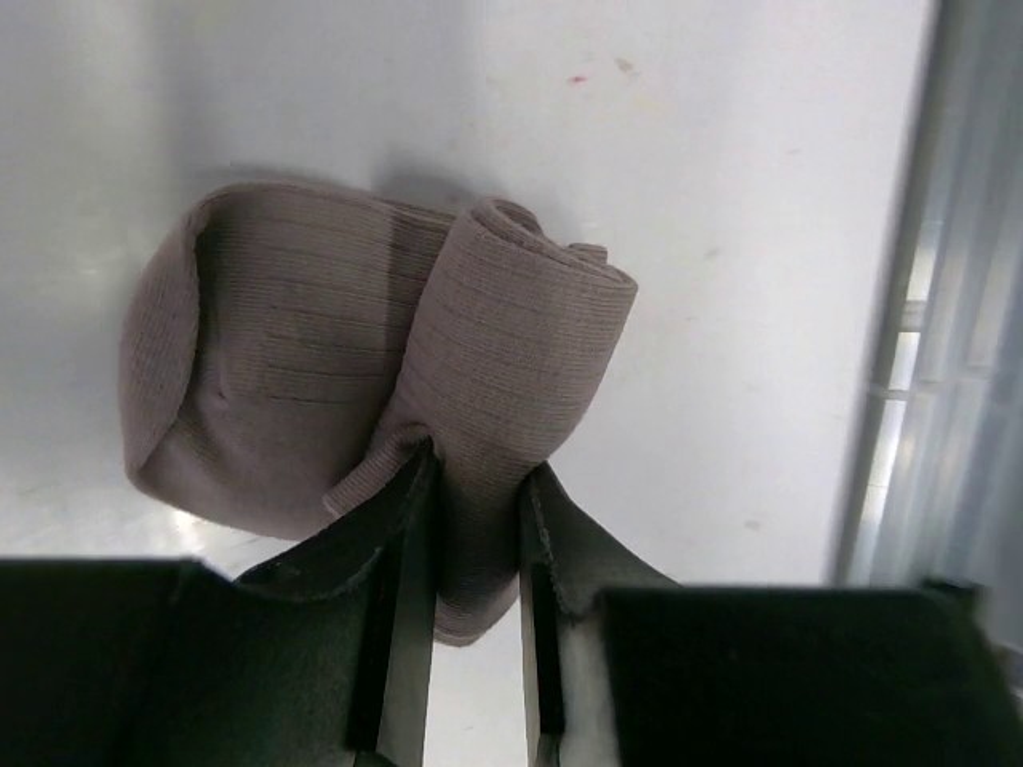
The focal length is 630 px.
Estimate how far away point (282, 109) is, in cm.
12.9
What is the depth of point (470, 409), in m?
0.123
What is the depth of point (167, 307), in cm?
12.2
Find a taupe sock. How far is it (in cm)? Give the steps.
Location: (317, 328)
Endpoints: (140, 286), (551, 451)
Span in the image = √((551 - 140)² + (451 - 286)²) = 443 px
Actual span ≈ 8.7 cm
Depth = focal length × actual span / span in the image = 630 × 8.7 / 443 = 12.4 cm
